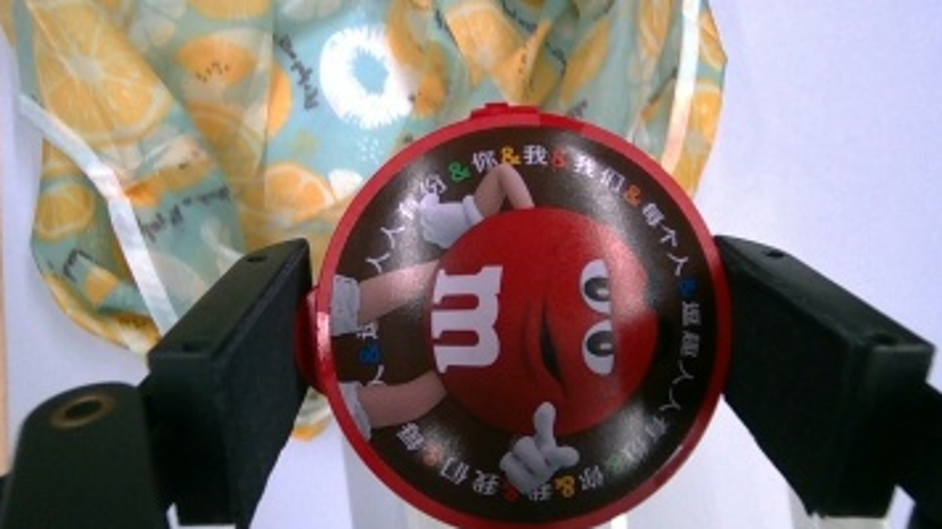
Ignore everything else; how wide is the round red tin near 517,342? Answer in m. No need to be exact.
Width-wise, the round red tin near 517,342 comes in at 0.06 m.
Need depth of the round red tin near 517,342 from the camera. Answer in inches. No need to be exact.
Seen from the camera, the round red tin near 517,342 lies at a depth of 3 in.
